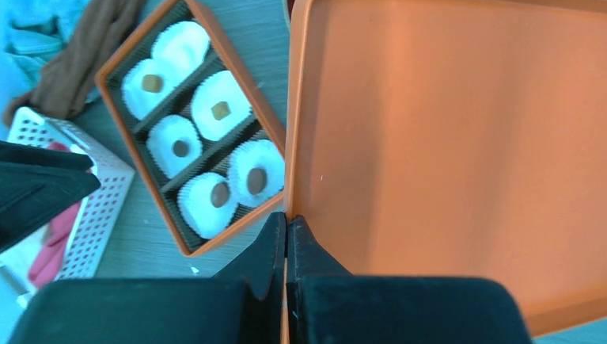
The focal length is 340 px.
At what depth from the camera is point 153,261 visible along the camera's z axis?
554 mm

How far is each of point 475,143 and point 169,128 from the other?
45.0cm

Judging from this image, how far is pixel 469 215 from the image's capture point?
0.180m

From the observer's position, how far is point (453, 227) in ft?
0.584

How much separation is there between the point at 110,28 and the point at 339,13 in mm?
534

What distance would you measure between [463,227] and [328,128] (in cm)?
9.4

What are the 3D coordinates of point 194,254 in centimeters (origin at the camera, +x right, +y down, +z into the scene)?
(-14.7, 11.0, 45.2)

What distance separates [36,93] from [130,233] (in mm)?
289

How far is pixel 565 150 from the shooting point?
188mm

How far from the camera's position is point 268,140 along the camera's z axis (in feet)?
1.487

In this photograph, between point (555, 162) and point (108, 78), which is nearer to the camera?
point (555, 162)

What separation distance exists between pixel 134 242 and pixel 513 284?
552 millimetres

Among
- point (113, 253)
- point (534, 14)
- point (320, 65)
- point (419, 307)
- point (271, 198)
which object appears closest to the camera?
point (419, 307)

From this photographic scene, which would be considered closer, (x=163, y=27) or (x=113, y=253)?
(x=163, y=27)

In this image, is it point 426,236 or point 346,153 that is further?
point 426,236

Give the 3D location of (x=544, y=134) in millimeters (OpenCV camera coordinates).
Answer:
(126, -20, 182)

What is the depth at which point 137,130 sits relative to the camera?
504mm

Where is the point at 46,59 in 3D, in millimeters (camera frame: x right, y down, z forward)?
(-452, -197, 585)

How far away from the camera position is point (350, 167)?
0.497ft

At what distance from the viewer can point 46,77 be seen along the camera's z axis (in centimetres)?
54.6

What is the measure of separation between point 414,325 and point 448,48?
0.503 feet

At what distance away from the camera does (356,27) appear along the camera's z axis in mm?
142

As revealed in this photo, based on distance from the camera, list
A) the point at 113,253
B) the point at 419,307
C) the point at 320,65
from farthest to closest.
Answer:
the point at 113,253 > the point at 320,65 > the point at 419,307
